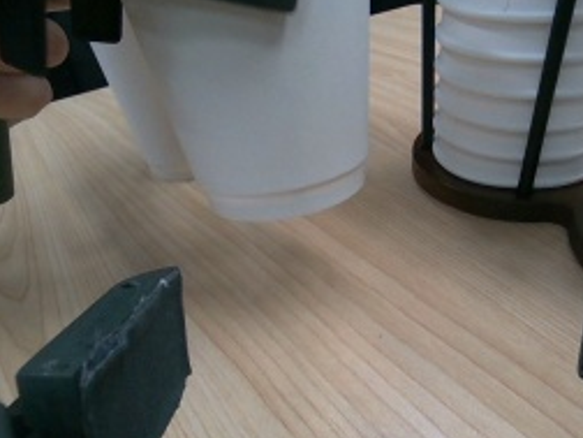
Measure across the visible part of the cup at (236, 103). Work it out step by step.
Actual span ≈ 6.4 cm
Opposite edges: (165, 103), (366, 103)
Span in the image = 366 − 165 = 201 px
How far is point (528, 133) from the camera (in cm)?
21.7
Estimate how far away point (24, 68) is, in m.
0.130
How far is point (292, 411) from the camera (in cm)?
16.6
